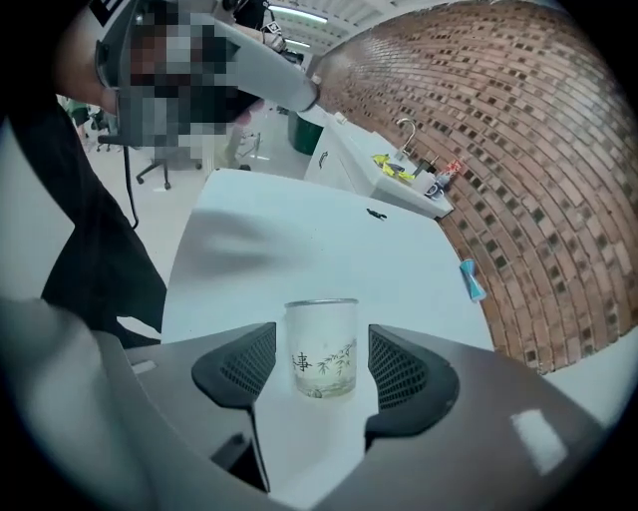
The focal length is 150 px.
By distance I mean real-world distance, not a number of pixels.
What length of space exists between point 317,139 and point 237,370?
8.576 ft

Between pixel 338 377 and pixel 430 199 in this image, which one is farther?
pixel 430 199

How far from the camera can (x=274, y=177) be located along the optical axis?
29.0cm

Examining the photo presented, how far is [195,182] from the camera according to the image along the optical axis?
1.22 meters

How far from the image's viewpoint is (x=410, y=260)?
312 mm

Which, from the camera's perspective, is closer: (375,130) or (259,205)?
(259,205)

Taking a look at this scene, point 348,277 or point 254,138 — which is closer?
point 348,277

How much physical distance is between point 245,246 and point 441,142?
3.512ft

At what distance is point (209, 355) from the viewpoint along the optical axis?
5.2 centimetres

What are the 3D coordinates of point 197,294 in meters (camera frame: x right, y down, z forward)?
(-0.137, 0.048, 0.136)

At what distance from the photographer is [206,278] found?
0.15m

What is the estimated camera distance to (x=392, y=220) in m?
0.38

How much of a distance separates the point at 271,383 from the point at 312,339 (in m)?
0.08

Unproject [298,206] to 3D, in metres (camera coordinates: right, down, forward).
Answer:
(-0.041, -0.084, 0.268)

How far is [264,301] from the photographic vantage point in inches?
6.39

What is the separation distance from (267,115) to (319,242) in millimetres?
3736

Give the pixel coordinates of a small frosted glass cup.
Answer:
(322,349)

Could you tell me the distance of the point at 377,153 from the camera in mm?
752
